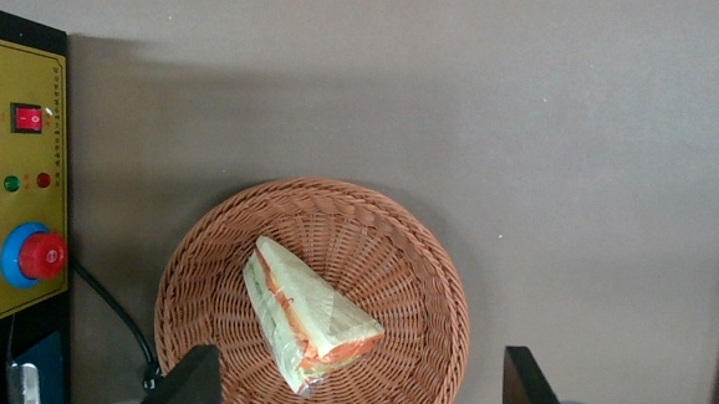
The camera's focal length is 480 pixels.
Q: Say how the jaws should travel, in their own frame, to arrive at the yellow control box at (31, 180). Measure in cm. Round it.
A: Left by 31 cm, then up by 2 cm, then forward by 27 cm.
Q: how far left-right is the round brown wicker basket at (437, 269) relative to the hand
Measure in cm. Round it.
A: Right by 5 cm.
Q: right of the claw: the sandwich at (305, 317)?
A: Nope.
Q: What forward distance along the gripper's pointing direction separates the fingertips from the round brown wicker basket at (437, 269)? Measure in cm. Round it.
A: About 27 cm.
Q: Along the approach direction, how far is the sandwich at (305, 317) past the fingertips? Measure in cm. Round it.
A: About 22 cm.
